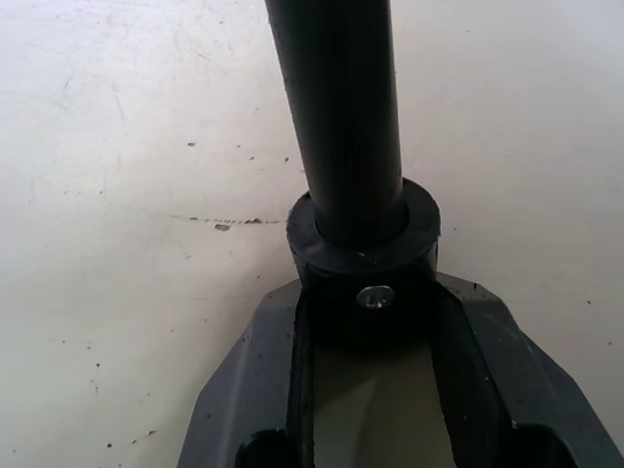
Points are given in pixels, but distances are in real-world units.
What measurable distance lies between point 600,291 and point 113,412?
0.11 m

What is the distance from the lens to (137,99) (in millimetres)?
173

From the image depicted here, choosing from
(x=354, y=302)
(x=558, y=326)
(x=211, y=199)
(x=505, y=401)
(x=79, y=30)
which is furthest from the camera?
(x=79, y=30)

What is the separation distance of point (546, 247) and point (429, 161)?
4.4 centimetres

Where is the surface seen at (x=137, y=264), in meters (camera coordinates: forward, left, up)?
(0.118, 0.045, -0.008)

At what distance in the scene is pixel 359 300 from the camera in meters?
0.08

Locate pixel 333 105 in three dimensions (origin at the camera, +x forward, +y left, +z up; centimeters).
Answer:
(6.4, -0.3, 1.8)

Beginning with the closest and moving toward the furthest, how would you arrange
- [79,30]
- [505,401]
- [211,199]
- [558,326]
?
[505,401] → [558,326] → [211,199] → [79,30]

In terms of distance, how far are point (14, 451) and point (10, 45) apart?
189 mm

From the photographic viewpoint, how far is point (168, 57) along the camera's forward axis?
0.636 ft

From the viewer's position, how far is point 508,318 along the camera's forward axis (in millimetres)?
71

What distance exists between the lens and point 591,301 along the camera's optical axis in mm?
105

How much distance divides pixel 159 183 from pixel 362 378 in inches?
3.36

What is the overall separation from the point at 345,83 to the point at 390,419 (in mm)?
64

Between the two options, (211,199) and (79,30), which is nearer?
(211,199)

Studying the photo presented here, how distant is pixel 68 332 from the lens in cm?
10.6

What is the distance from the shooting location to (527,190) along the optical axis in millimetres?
131

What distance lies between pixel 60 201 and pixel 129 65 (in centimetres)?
8.1

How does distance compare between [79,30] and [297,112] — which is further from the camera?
[79,30]

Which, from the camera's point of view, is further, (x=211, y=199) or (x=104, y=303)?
(x=211, y=199)

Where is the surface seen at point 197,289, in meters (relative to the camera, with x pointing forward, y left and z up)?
(0.112, 0.028, -0.014)

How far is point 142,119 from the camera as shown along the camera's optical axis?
0.16 meters

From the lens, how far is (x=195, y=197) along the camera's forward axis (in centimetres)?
13.4
